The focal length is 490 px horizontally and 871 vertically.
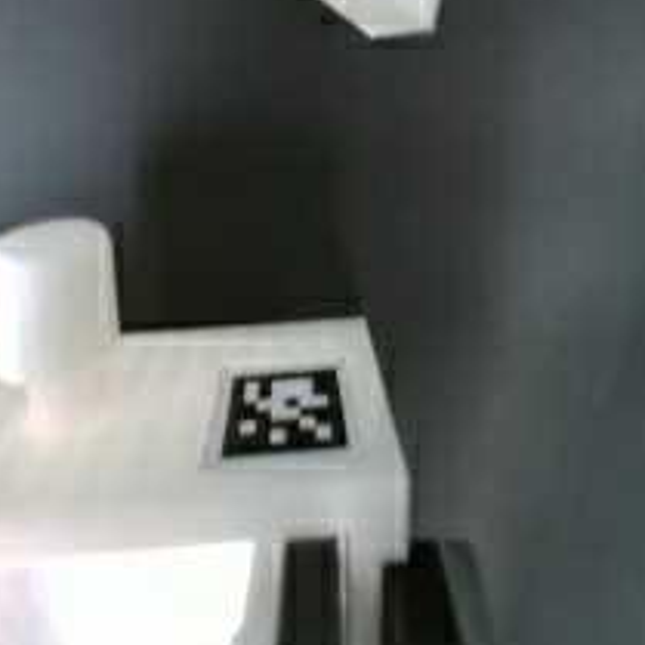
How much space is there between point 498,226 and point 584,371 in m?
0.031

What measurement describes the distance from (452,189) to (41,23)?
87 millimetres

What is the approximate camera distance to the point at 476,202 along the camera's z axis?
0.109 m

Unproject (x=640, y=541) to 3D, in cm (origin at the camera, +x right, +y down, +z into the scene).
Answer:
(8.3, 3.2, 12.7)

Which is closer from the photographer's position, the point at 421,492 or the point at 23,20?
the point at 23,20

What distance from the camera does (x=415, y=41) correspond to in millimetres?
103

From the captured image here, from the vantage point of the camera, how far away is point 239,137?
0.104 m

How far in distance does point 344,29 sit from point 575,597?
0.101 metres

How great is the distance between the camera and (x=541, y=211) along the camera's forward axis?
0.362 feet

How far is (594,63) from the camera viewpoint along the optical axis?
0.346ft

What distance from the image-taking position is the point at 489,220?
110mm

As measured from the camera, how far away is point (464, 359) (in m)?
0.115

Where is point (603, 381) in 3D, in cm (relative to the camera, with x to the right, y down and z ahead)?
(6.8, 0.8, 11.8)

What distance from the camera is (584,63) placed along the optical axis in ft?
0.346

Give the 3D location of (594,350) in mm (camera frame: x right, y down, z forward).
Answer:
(65, 4, 117)

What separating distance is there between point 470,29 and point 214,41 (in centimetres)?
5.4

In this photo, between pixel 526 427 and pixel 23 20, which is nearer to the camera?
pixel 23 20

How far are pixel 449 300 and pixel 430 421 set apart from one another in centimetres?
1.7

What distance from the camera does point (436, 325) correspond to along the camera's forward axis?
4.47 inches
